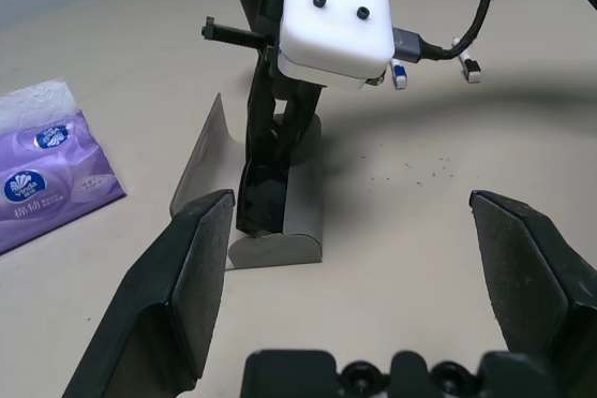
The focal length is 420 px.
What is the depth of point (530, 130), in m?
0.336
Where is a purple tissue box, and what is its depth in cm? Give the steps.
Position in the image: (47, 175)
Endpoints: (9, 133), (53, 229)
Apparent size = sqrt((53 - 9)^2 + (229 - 133)^2) = 106 px
True size: about 7.7 cm
Distance = focal length * true size / apparent size = 420 * 7.7 / 106 = 30.5 cm
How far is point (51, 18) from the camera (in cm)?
99.6
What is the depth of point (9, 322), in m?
0.256
